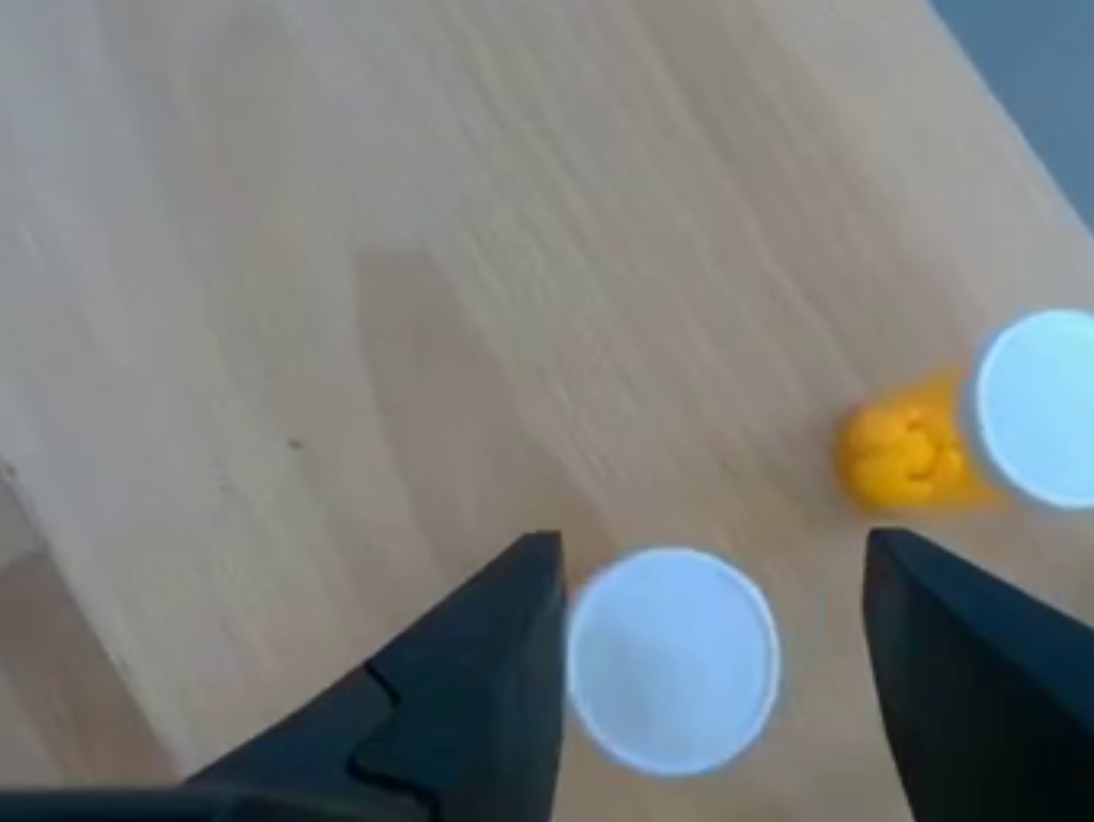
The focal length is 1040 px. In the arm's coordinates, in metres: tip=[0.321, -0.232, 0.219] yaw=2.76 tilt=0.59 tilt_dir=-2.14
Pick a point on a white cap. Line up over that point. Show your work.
White cap: pixel (672, 650)
Spot straight below the gripper: (703, 579)
Offset right in the picture ~ -0.003 m
Offset up in the picture ~ -0.009 m
Picture right, in the arm's axes = (cos(yaw), sin(yaw)) = (cos(2.76), sin(2.76)) = (-0.928, 0.372)
Picture up, in the arm's axes = (-sin(yaw), cos(yaw)) = (-0.372, -0.928)
Move = offset right * picture right + offset up * picture up = -0.003 * (-0.928, 0.372) + (-0.009) * (-0.372, -0.928) = (0.006, 0.007) m
Goal = tip + move = (0.321, -0.232) + (0.006, 0.007) = (0.327, -0.225) m
Length of the move = sqrt(0.006**2 + 0.007**2) = 0.009 m
Lined up before moving (within 0.02 m)? 0.009 < 0.02, so yes
